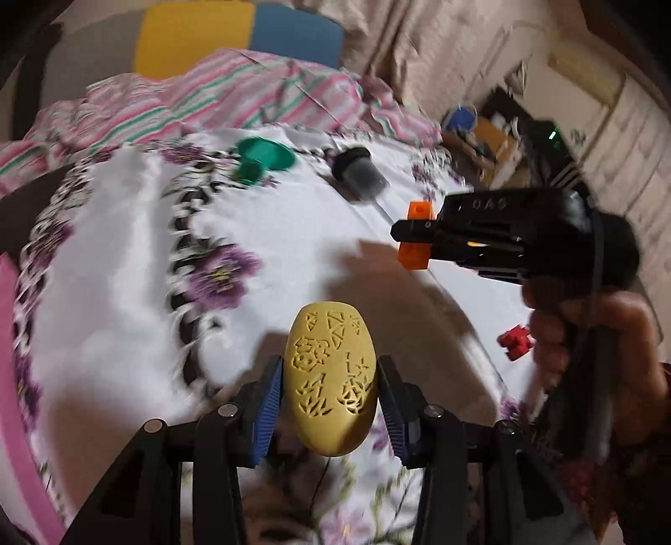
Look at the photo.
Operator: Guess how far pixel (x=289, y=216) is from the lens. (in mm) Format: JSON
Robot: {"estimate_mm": 235}
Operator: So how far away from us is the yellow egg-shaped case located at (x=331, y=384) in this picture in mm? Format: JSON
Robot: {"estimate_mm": 99}
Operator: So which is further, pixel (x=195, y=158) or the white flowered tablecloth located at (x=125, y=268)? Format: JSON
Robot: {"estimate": "pixel (x=195, y=158)"}
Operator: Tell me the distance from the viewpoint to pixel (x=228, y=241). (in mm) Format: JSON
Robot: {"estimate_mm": 189}
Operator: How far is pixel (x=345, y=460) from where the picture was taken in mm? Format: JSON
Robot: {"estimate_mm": 117}
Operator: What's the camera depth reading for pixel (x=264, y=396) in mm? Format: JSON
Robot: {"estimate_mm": 84}
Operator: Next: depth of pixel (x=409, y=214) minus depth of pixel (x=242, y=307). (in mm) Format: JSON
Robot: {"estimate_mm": 45}
